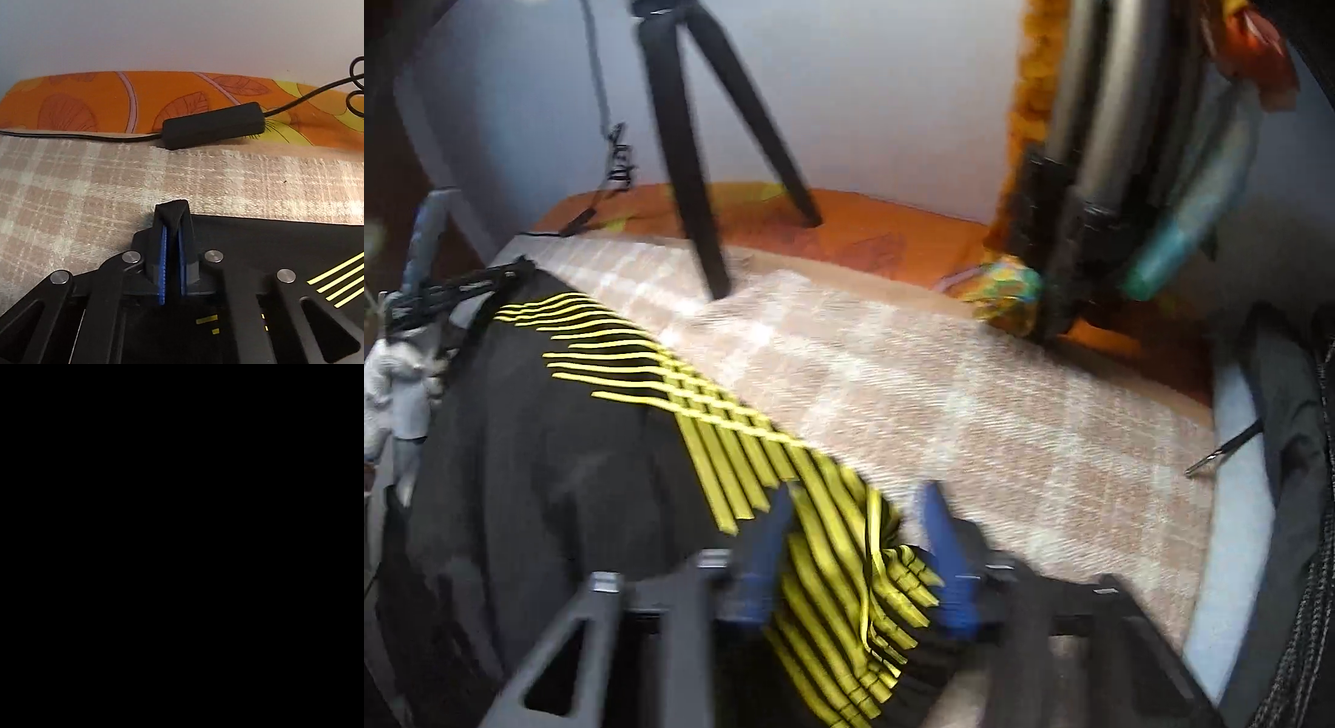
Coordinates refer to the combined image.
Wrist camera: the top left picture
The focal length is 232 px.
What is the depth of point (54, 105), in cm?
23.0
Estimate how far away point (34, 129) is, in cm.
20.8
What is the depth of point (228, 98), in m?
0.220
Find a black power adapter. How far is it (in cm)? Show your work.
Location: (212, 124)
Edges: (160, 137), (265, 116)
Span in pixels = sqrt((265 - 160)^2 + (137 - 116)^2) = 107 px
Actual span ≈ 8.5 cm
Distance from the camera = focal length * actual span / span in pixels = 232 * 8.5 / 107 = 18.4 cm
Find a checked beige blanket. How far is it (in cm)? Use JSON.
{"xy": [26, 184], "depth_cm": 16.4}
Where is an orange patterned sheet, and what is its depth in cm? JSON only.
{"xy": [101, 104], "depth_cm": 22.4}
